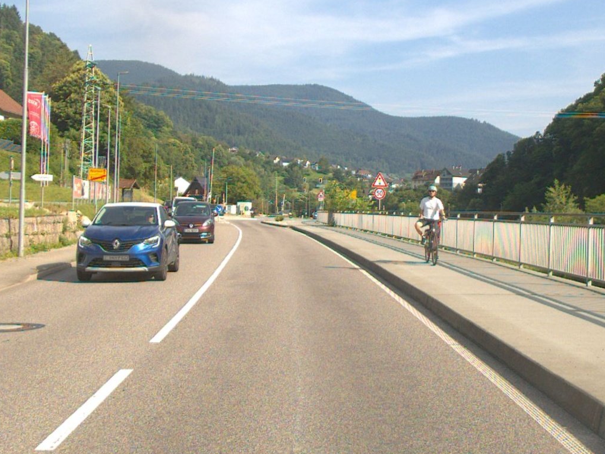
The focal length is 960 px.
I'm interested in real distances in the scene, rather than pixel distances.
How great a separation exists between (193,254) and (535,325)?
20.1 meters

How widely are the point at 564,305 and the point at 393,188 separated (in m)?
36.8

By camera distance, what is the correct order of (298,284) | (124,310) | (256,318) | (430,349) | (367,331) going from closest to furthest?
(430,349) → (367,331) → (256,318) → (124,310) → (298,284)

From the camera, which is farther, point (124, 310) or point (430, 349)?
point (124, 310)

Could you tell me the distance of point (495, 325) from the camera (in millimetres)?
10926

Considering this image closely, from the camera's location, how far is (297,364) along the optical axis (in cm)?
948

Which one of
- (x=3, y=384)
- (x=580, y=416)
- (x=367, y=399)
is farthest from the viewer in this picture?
(x=3, y=384)

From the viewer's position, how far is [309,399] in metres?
7.68

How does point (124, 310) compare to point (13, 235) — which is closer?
point (124, 310)

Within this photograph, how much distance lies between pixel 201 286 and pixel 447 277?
469 cm

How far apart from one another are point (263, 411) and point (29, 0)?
66.5ft

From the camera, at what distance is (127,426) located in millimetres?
6737

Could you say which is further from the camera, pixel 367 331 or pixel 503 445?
pixel 367 331

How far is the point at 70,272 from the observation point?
22207 mm

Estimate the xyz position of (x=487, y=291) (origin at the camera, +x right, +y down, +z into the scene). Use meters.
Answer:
(2.96, 0.99, 15.30)

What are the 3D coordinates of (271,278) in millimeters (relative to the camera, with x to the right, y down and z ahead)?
(-647, 1046, 20223)

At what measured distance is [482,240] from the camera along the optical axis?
25.4m

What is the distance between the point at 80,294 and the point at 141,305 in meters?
2.25

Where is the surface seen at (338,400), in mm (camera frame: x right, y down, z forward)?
(286, 1305, 7617)

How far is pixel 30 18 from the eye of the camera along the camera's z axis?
983 inches

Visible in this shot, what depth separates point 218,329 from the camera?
1201cm

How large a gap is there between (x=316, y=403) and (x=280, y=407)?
0.98 feet

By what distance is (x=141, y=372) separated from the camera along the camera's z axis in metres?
8.85
